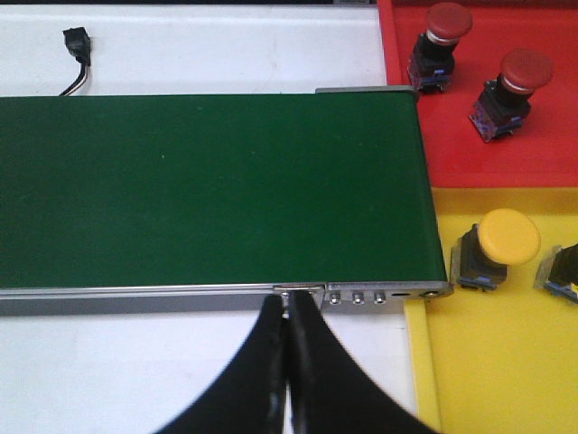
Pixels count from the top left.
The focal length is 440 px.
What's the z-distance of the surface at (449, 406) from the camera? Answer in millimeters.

The distance from the camera to the surface at (449, 406) is 307 mm.

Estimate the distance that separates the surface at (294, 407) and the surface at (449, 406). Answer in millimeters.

Going straight from the surface at (294, 407) to the surface at (449, 406) covers 262 mm.

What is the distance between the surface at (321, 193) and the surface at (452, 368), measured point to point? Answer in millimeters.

The Euclidean distance from the surface at (321, 193) to the surface at (452, 368) measures 156 mm.

